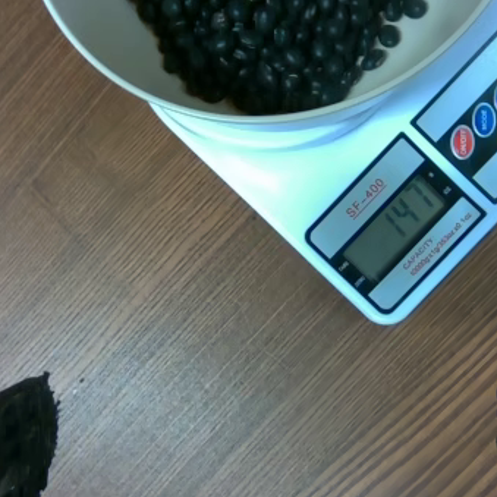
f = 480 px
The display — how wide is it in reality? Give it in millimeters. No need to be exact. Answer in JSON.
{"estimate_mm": 22}

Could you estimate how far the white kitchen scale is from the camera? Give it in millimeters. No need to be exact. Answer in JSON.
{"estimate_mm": 223}

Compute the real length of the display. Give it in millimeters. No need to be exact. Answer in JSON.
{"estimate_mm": 51}

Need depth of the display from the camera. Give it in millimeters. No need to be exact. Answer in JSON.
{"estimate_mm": 223}

